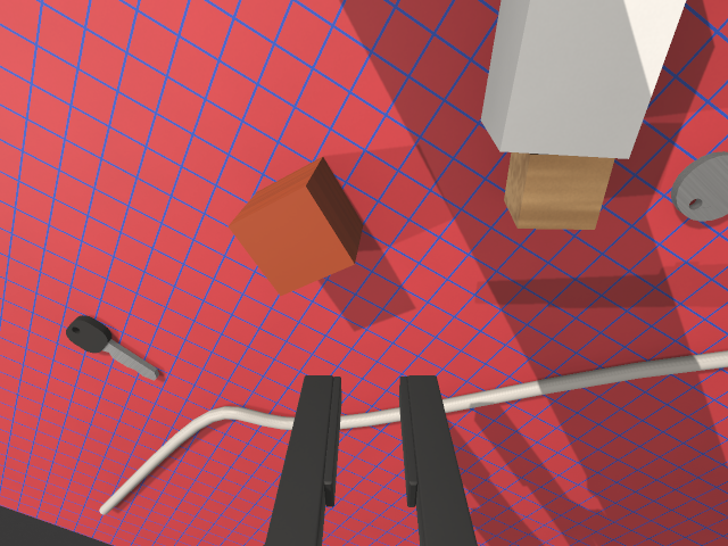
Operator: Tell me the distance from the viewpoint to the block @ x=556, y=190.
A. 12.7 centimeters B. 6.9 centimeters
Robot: A
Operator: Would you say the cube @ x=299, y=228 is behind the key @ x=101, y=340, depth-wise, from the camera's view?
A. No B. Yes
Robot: A
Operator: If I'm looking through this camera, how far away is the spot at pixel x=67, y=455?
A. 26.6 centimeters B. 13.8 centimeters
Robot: A
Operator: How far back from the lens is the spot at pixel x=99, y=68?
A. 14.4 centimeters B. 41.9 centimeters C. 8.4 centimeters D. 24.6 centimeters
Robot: A
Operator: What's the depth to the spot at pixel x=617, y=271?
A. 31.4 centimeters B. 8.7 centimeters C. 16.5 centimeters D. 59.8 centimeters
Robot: C
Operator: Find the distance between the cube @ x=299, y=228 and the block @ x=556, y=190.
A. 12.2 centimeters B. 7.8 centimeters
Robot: B
